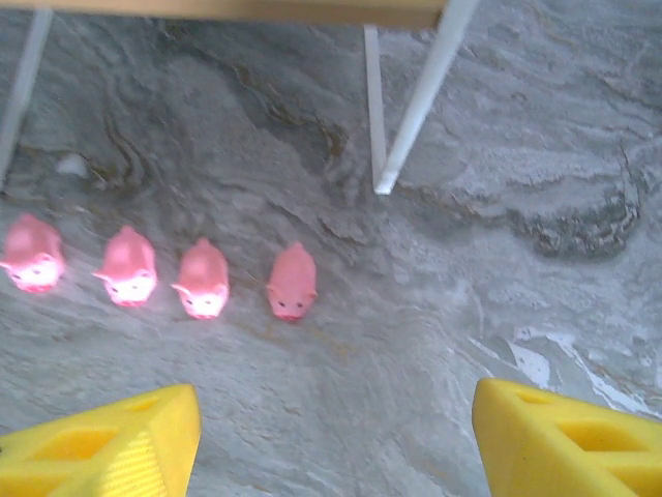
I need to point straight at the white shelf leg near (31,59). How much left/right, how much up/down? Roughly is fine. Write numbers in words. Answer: Two hundred forty-five millimetres left; seventy-two millimetres up.
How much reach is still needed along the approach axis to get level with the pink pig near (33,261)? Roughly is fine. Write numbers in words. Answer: One hundred fifty-two millimetres.
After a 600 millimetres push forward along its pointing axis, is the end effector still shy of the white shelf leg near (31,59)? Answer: No.
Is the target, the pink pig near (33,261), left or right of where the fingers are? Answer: Left.
